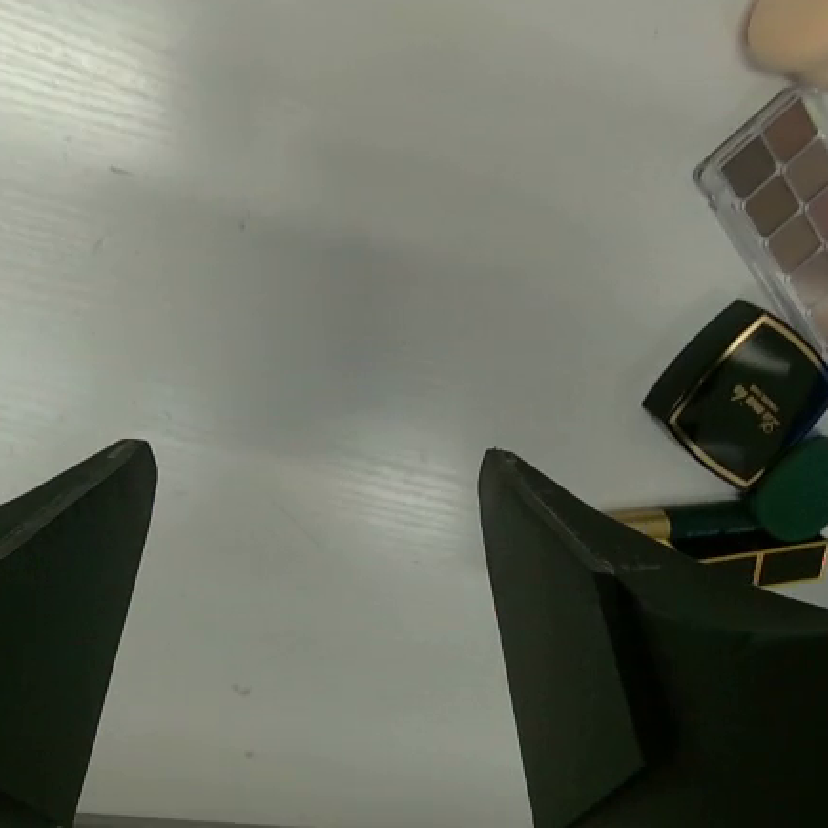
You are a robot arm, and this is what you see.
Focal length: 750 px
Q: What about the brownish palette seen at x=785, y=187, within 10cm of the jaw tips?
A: No.
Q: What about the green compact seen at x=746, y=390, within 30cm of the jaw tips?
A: Yes.
